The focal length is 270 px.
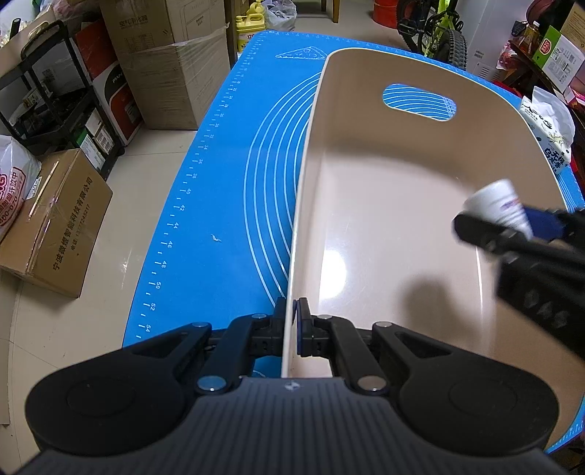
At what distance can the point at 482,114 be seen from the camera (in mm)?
210

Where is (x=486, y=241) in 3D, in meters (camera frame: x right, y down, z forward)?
(0.098, 0.002, 0.114)

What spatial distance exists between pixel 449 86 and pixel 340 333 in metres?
0.251

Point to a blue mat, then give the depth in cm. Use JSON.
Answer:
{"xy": [227, 190], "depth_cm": 26.0}

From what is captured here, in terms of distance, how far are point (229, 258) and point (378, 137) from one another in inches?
7.69

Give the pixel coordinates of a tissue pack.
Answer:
(548, 139)

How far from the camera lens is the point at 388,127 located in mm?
258

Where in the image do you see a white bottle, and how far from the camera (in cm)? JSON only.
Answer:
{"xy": [493, 204], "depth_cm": 12.6}

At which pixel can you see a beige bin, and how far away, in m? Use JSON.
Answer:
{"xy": [384, 227], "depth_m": 0.248}

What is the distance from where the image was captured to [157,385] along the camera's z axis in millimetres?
53

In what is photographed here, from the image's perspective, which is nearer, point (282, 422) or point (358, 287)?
point (282, 422)

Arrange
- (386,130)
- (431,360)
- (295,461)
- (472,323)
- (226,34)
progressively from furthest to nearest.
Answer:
(226,34) → (386,130) → (472,323) → (431,360) → (295,461)

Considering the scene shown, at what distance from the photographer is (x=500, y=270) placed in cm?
9.0

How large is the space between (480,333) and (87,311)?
2.921ft

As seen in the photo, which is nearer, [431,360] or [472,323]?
[431,360]

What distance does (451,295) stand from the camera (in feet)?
0.713

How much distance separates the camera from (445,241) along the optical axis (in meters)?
0.244

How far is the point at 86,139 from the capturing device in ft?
2.166

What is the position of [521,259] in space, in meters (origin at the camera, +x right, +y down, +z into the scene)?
(0.094, 0.009, 0.083)

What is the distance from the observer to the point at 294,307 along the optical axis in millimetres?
114

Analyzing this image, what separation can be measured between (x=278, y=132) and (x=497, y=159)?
9.72 inches
